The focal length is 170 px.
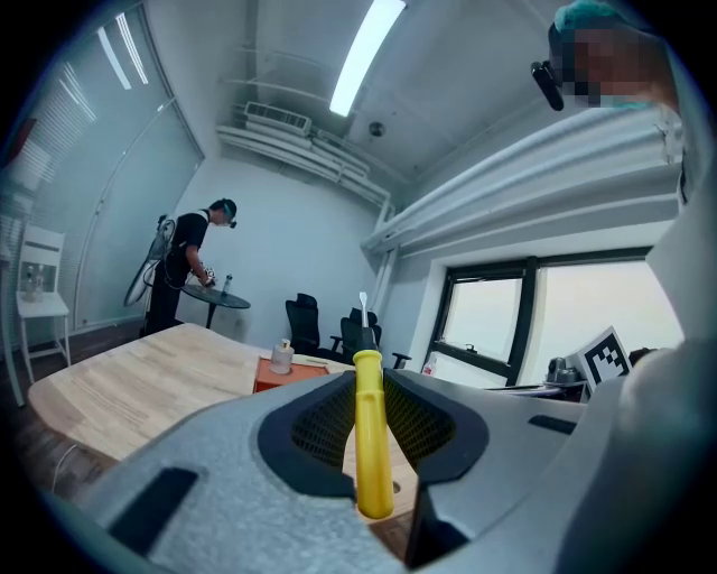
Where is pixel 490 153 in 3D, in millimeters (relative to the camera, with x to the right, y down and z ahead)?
(1249, -1325, 1162)

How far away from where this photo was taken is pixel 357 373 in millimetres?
105

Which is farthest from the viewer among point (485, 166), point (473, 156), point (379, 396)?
point (473, 156)

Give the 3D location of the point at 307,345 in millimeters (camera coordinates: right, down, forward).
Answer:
(-526, 554, 1517)

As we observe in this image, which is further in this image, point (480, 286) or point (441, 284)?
point (441, 284)

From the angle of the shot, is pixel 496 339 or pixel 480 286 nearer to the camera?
pixel 496 339

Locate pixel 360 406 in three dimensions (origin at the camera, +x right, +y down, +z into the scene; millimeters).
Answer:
(-2, 73, 92)

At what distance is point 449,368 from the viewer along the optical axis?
1.457 meters

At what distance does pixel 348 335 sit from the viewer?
174.9 centimetres

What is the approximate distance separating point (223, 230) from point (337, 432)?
2.656m

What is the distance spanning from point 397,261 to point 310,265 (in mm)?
1241

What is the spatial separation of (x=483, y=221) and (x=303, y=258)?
2.126m

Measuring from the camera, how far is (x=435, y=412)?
6.2 centimetres

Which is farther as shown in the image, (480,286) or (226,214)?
(480,286)

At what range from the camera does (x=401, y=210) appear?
8.264 feet

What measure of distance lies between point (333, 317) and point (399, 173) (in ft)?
7.711

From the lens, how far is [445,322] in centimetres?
170.7

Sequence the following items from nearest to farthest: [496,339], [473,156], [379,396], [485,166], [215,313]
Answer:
[379,396]
[485,166]
[496,339]
[473,156]
[215,313]

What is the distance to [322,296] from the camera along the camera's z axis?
7.724 feet

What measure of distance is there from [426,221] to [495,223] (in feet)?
2.009

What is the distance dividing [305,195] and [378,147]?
126.6 centimetres

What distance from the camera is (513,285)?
115.2 cm

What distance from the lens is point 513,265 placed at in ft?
3.826
